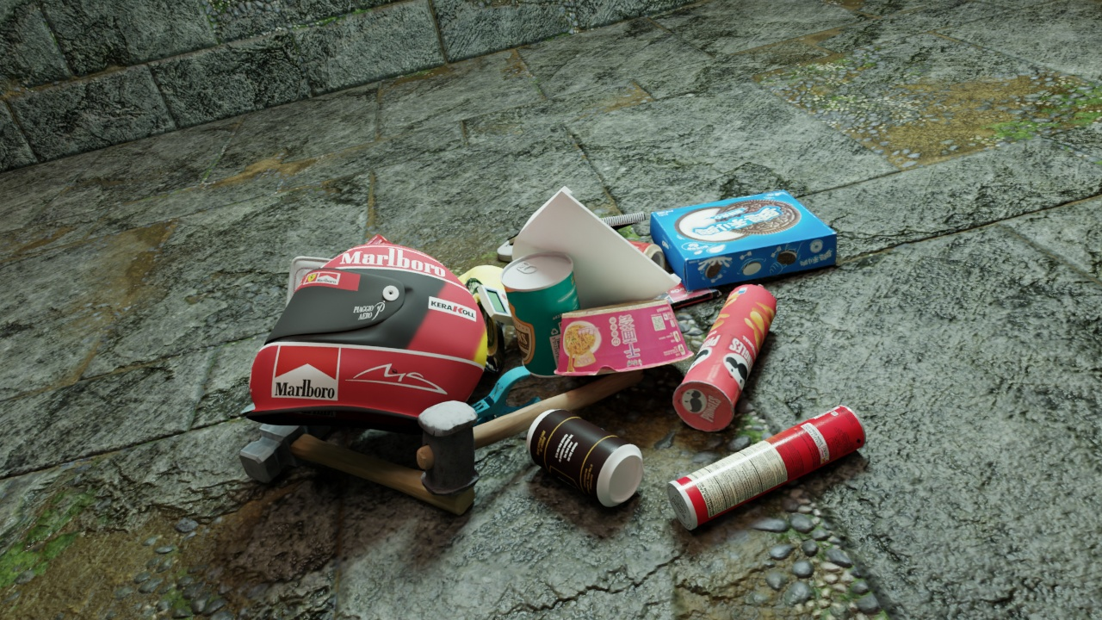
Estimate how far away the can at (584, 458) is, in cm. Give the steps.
Opposite edges: (531, 423), (638, 487)
Physical size across the view ≈ 13.9 cm
Size in pixels = √((638 - 531)² + (487 - 423)²) = 125 px
Focal length ≈ 790 px
Distance = focal length × physical size / size in pixels = 790 × 13.9 / 125 = 87.8 cm
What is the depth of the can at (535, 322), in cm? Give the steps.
Opposite edges: (524, 256), (555, 374)
Physical size across the view ≈ 16.8 cm
Size in pixels = √((555 - 524)² + (374 - 256)²) = 122 px
Distance = focal length × physical size / size in pixels = 790 × 16.8 / 122 = 108.8 cm
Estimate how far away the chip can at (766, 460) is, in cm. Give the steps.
Opposite edges: (673, 509), (858, 419)
Physical size across the view ≈ 21.6 cm
Size in pixels = √((858 - 673)² + (509 - 419)²) = 206 px
Distance = focal length × physical size / size in pixels = 790 × 21.6 / 206 = 82.8 cm
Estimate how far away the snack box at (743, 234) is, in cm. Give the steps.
Opposite edges: (666, 260), (834, 230)
Physical size across the view ≈ 26.9 cm
Size in pixels = √((834 - 666)² + (260 - 230)²) = 171 px
Distance = focal length × physical size / size in pixels = 790 × 26.9 / 171 = 124.3 cm
